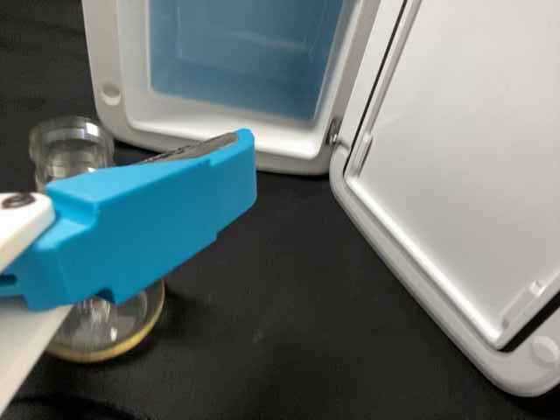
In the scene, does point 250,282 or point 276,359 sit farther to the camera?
point 250,282

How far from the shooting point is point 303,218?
390 mm

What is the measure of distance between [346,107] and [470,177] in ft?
0.496

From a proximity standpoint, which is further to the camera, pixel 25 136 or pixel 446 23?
pixel 25 136

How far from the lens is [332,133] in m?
0.405

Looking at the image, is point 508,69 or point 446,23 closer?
point 508,69

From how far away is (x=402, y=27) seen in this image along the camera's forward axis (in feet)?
0.993

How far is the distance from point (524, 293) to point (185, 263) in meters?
0.247

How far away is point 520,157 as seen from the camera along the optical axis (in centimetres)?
24.0

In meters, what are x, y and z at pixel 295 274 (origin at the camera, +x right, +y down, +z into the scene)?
(0.016, 0.055, 0.331)

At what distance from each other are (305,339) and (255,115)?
29.1 centimetres

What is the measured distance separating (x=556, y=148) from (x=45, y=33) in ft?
2.370

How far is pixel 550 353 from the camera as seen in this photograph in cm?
23.4

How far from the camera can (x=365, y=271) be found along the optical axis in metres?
0.347

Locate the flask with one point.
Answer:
[66,149]

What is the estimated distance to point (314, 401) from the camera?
0.822 feet

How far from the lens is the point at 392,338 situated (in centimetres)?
29.8

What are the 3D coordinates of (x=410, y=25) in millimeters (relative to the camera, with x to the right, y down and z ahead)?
(105, -145, 302)
